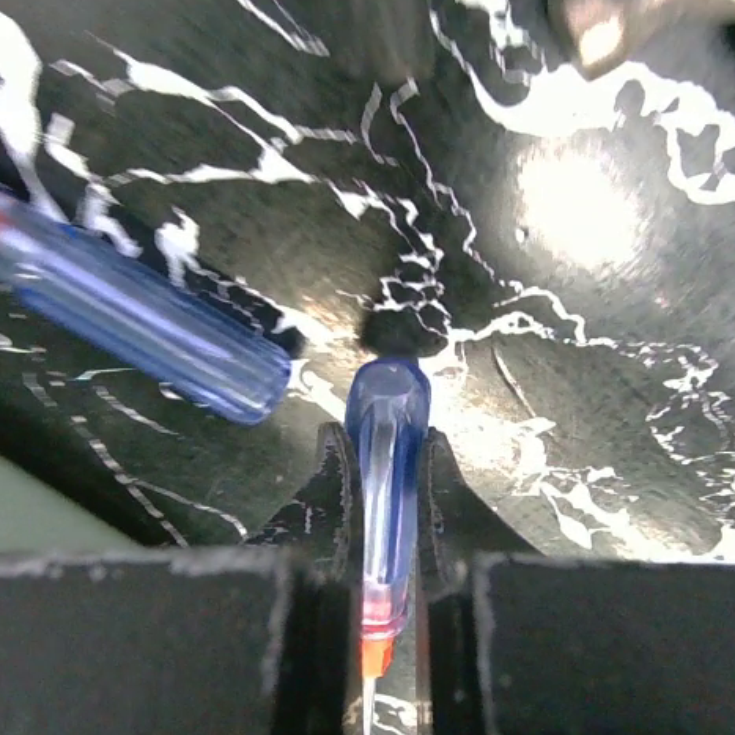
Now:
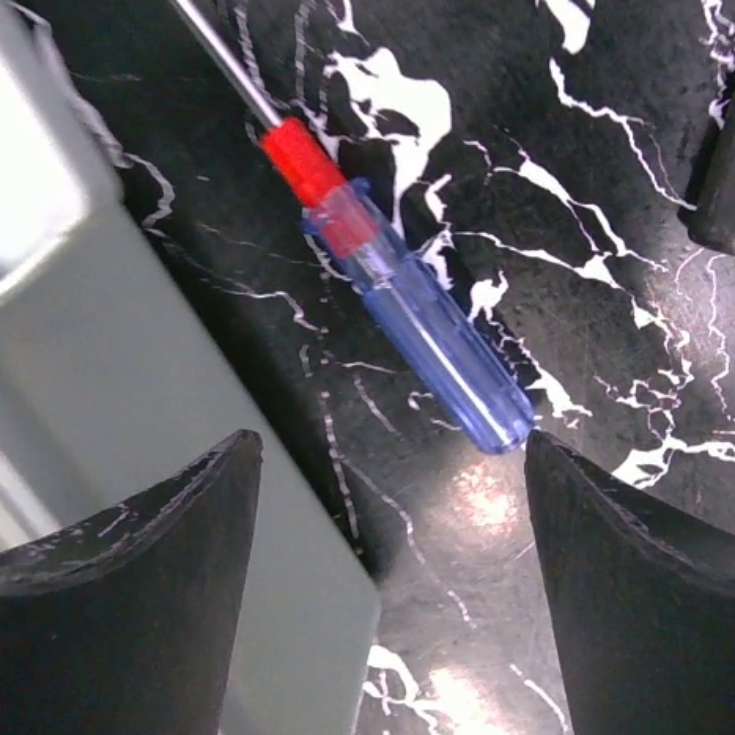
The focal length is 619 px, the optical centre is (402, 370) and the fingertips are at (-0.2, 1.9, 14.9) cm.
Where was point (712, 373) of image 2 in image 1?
[460, 239]
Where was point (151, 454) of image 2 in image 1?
out of view
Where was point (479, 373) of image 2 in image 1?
[205, 337]
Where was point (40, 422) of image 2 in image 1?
out of view
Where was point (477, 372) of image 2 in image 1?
[202, 336]
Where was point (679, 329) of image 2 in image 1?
[399, 201]
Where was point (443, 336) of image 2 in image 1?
[144, 309]
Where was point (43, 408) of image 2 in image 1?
out of view
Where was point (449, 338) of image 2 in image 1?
[153, 310]
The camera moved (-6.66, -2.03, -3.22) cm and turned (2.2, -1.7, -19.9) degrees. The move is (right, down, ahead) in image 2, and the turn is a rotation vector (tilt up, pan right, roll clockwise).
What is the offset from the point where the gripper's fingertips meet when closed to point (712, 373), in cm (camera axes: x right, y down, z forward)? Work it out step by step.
In image 1: (460, 239)
Lens distortion: small
Without the rotation = (460, 239) rotated by (-2.2, 1.7, 19.9) degrees = (515, 293)
Shift in x = 515 - 712 = -197 px
Pixels from centre = 515 - 402 = 113 px
Depth = (focal length * move right - pixels from centre * move ahead) / shift = (619 * (-6.66) - 113 * (-3.22)) / (-197) = (-4122.54 - (-363.86)) / (-197) = -3758.68 / (-197) = 19.1 cm
Right of the camera = (x - centre x) * depth / focal length = (712 - 402) * 19.1 / 619 = 9.6 cm
Down from the camera = (y - centre y) * depth / focal length = (373 - 370) * 19.1 / 619 = 0.1 cm
From the fingertips = (right, down, depth) - fingertips = (9.6, 0.1, 19.1) - (-0.2, 1.9, 14.9) = (9.8, -1.8, 4.2) cm
Between the fingers? no
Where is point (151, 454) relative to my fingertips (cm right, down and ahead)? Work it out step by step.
In image 1: out of view, so can't triangulate
Estimated depth ~ 16.2 cm
Right of the camera = (x - centre x) * depth / focal length = (151 - 402) * 16.2 / 619 = -6.6 cm
Down from the camera = (y - centre y) * depth / focal length = (454 - 370) * 16.2 / 619 = 2.2 cm
From the fingertips = (right, down, depth) - fingertips = (-6.6, 2.2, 16.2) - (-0.2, 1.9, 14.9) = (-6.4, 0.3, 1.3) cm
Between the fingers? no
